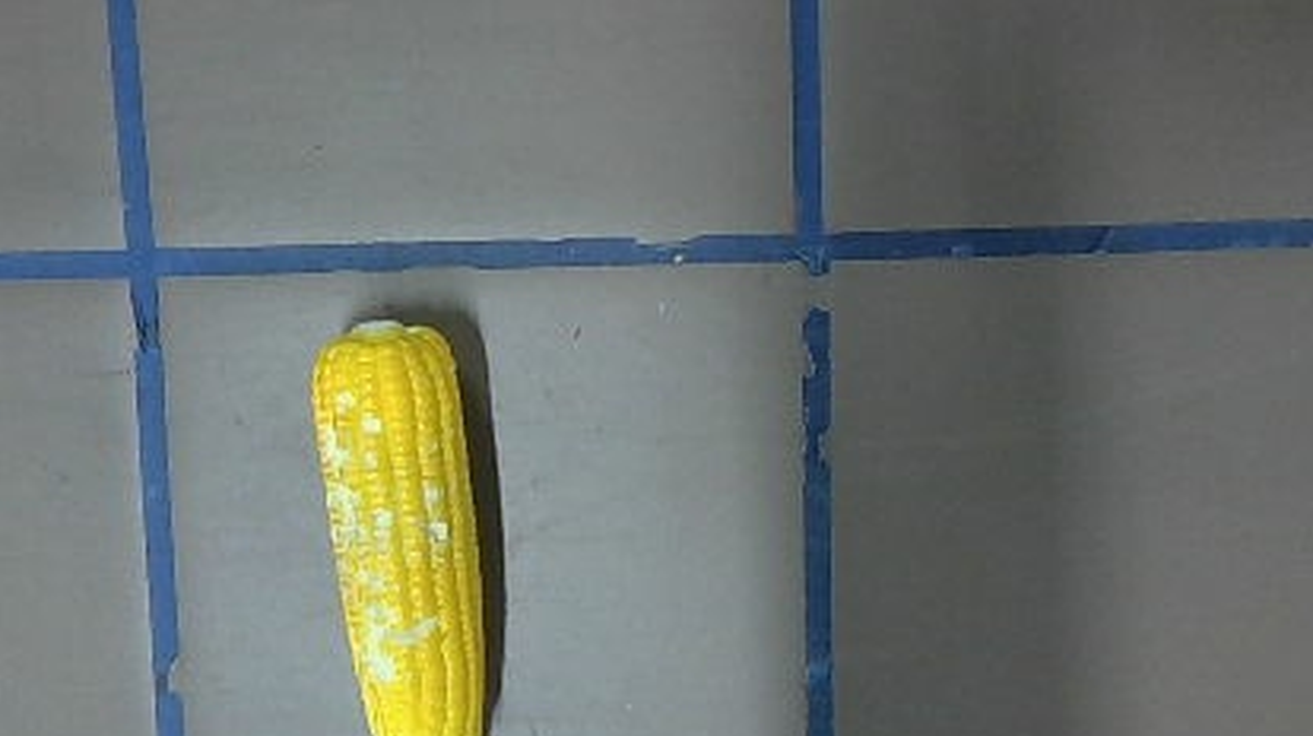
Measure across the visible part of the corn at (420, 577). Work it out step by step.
Real span ≈ 4.7 cm
Endpoints: (339, 589), (477, 570)
Span in pixels = √((477 - 339)² + (589 - 570)²) = 139 px
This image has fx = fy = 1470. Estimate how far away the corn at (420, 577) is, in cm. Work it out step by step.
Depth = focal length × real span / span in pixels = 1470 × 4.7 / 139 = 49.7 cm
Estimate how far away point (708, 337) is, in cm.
52.8
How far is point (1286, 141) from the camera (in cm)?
51.8
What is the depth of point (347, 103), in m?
0.52
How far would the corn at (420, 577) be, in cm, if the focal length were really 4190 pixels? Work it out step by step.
Depth = focal length × real span / span in pixels = 4190 × 4.7 / 139 = 141.7 cm
